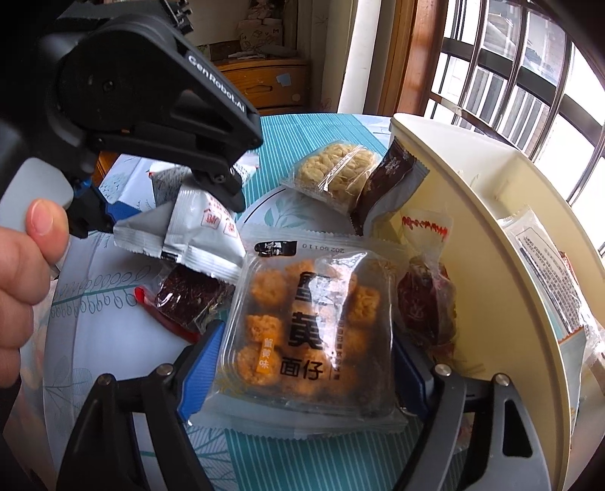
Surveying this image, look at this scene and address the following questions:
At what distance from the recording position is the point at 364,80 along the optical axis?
48.8 centimetres

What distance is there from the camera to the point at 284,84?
610mm

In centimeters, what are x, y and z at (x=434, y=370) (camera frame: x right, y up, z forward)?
(4.9, -4.1, 6.9)

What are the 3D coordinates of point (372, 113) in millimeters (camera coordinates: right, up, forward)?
(210, 450, 578)

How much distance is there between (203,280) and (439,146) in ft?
0.782

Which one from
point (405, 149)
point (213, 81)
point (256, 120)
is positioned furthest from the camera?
point (405, 149)

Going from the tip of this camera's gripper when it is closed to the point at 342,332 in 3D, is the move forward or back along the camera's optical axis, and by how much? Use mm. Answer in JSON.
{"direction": "back", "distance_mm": 28}

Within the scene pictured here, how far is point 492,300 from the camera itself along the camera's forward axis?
86 mm

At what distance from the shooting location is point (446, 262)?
0.121 metres

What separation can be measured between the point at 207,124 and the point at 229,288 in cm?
9.4

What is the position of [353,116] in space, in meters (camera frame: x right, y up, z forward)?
(0.092, 0.264, 0.358)

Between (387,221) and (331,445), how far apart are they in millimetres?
151

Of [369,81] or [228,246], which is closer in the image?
[228,246]

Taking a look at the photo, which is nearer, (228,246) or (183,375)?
(183,375)

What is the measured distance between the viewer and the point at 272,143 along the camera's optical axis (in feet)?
0.914

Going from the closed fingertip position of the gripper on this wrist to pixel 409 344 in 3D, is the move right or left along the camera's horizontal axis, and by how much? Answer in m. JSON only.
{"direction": "right", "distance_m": 0.046}

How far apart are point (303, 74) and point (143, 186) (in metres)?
0.677

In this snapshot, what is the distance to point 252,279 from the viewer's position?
12.0 centimetres

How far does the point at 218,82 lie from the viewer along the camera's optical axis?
0.217 ft

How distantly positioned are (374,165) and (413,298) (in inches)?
5.74

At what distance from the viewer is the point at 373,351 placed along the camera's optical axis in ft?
0.316

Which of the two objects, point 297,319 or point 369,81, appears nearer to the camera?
point 297,319

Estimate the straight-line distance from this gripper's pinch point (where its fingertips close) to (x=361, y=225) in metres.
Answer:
0.092

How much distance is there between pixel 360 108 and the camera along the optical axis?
0.568 meters

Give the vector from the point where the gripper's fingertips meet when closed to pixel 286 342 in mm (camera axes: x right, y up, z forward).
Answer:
(-9, 0, -31)

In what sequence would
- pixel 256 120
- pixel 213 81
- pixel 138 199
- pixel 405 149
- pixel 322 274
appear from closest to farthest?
pixel 213 81 → pixel 256 120 → pixel 322 274 → pixel 405 149 → pixel 138 199

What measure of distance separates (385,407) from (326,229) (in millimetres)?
145
